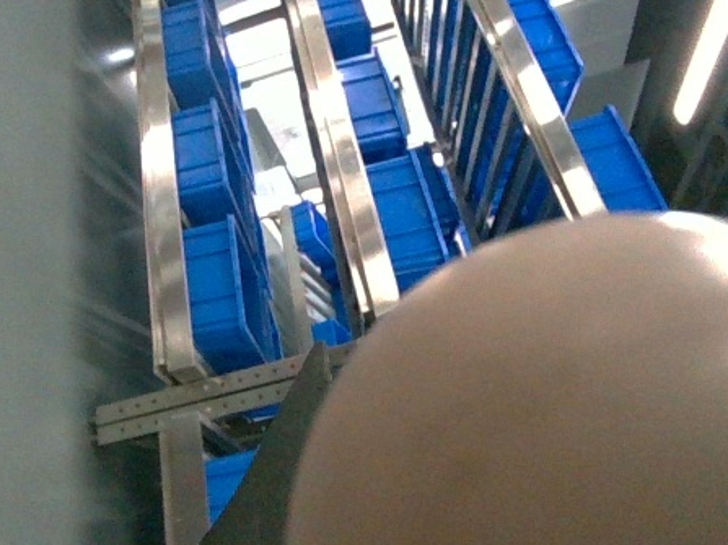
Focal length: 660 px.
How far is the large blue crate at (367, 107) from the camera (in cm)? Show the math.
True span ≈ 13.6 cm
Opposite edges: (351, 112), (398, 99)
Span in the image = √((398 - 351)² + (112 - 99)²) = 49 px
Distance from the camera = focal length · true span / span in the image = 660 · 13.6 / 49 = 183.2 cm
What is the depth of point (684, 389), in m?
0.062
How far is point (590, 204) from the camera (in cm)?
152.3
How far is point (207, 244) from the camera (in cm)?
178.9
